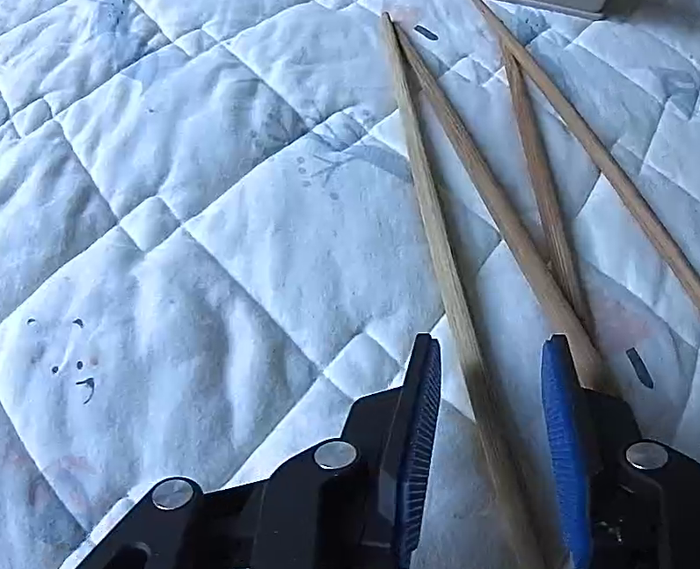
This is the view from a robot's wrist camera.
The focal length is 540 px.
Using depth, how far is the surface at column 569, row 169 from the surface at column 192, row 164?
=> 0.141 meters
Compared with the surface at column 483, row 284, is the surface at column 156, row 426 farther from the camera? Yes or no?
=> No
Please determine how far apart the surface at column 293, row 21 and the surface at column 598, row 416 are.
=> 0.209 meters
